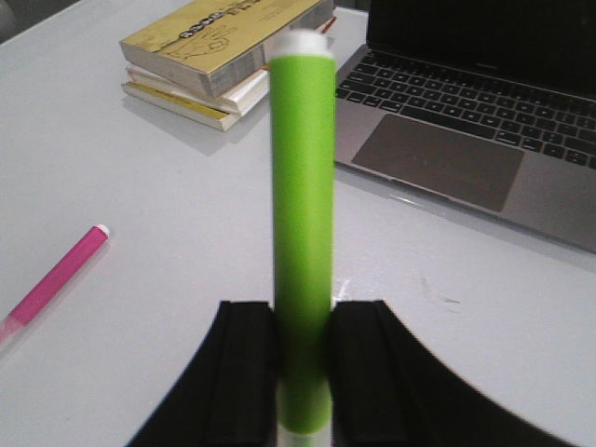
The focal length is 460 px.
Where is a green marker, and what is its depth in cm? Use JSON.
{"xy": [301, 64], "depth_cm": 9.1}
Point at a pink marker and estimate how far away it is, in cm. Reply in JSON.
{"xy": [32, 304], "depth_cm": 34.7}
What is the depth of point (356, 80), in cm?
52.3
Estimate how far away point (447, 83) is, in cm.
50.6
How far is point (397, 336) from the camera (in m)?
0.097
